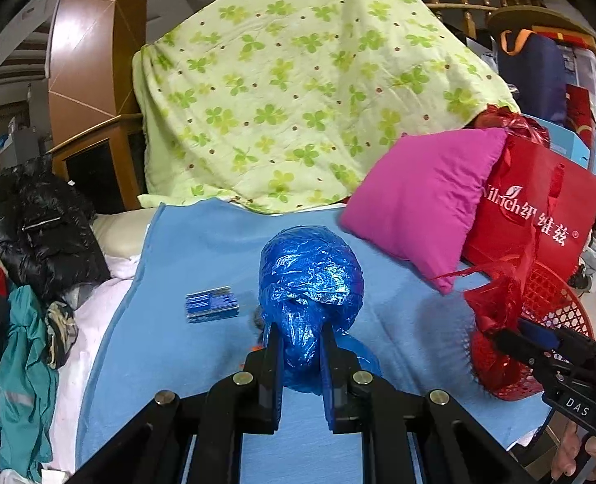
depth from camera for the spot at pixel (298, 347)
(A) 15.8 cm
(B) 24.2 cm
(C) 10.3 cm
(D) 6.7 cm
C
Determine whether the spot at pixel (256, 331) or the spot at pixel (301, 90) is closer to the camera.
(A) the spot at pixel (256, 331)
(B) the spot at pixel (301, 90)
A
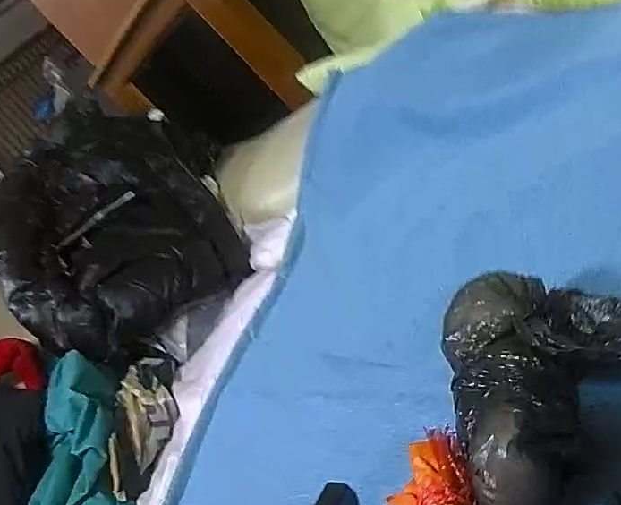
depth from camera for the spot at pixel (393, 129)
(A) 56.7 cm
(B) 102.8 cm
A
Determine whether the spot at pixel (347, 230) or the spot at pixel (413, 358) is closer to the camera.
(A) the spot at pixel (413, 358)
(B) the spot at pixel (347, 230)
A
